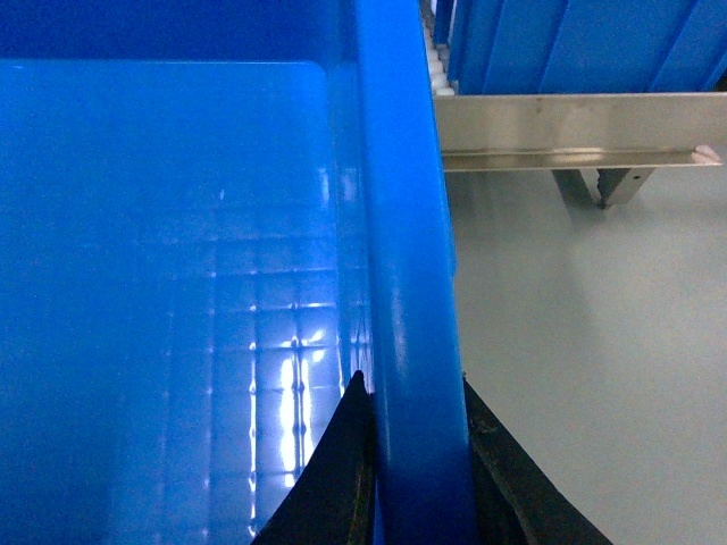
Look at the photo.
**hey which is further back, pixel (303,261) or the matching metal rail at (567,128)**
The matching metal rail at (567,128).

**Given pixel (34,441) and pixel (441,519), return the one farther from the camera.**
Pixel (34,441).

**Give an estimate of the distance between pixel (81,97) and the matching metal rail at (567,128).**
Around 0.517m.

